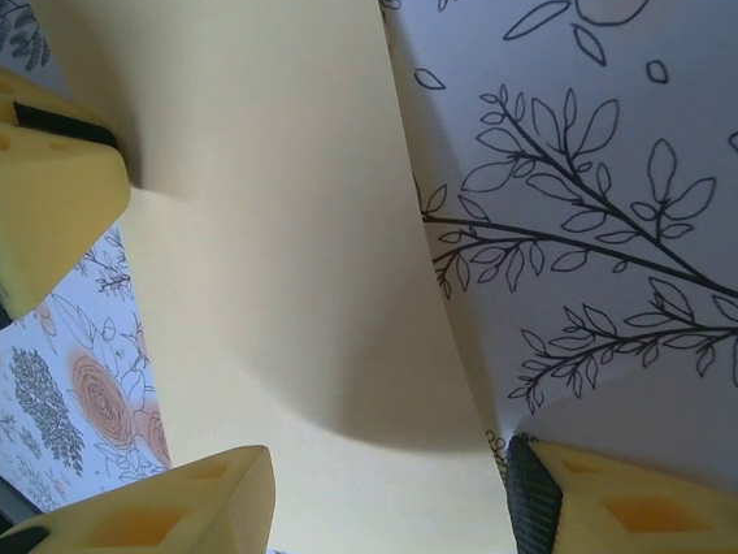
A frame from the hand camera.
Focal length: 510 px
Input: Judging from the image, how far is the arched sheet near (268, 221) from the surface at (425, 553) (millimetres)? Reply in plain English.
Output: Just about 81 millimeters.
Input: Find the depth of the arched sheet near (268, 221). Measure in millimetres. Reply in plain English.
Output: It's 109 millimeters away.
Input: Which is farther away in this picture, the surface at (81, 423) or the surface at (717, 112)? Reply in plain English.
Output: The surface at (81, 423).
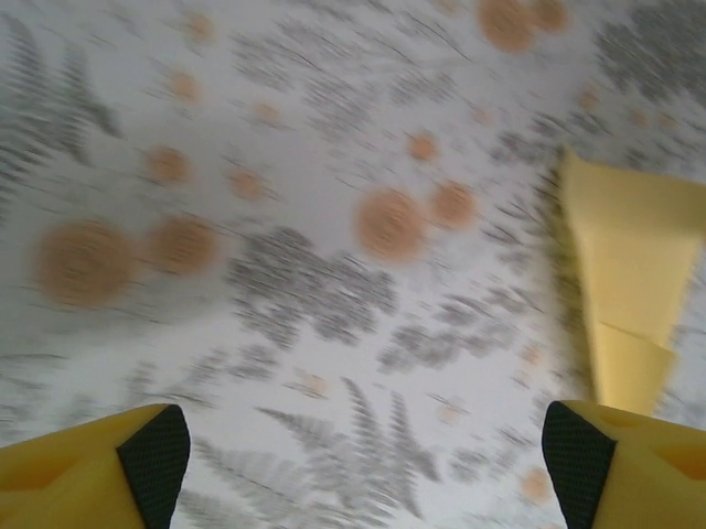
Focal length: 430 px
Input: Judging from the image, how far is the surface at (611, 305) from the surface at (628, 306) (millimetres)? Reply in plain English.
Output: Just about 9 millimeters.
Input: Find the depth of the paper plane near (632, 255). Measure in millimetres. Reply in plain English.
Output: It's 259 millimeters away.
Input: Which is farther away in this picture, the surface at (560, 117) or the surface at (313, 429)? Reply in plain English.
Output: The surface at (560, 117).
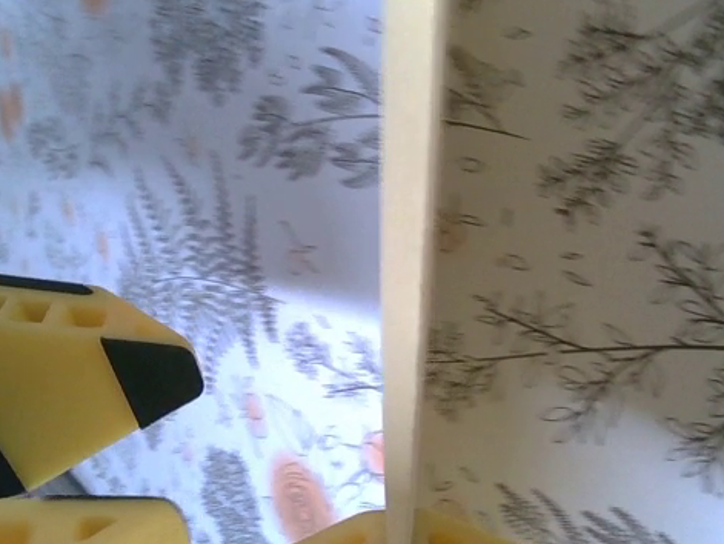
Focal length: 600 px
Input: Judging from the image, how far is the surface at (37, 103) from the surface at (215, 20) (millimetres)? Reply in plain English.
Output: Just about 230 millimeters.
Input: Find the depth of the surface at (577, 69). Measure in millimetres. Reply in plain English.
Output: It's 110 millimeters away.
Input: Which is farther away in this picture, the surface at (143, 137) or the surface at (37, 103)? Reply in plain English.
Output: The surface at (37, 103).
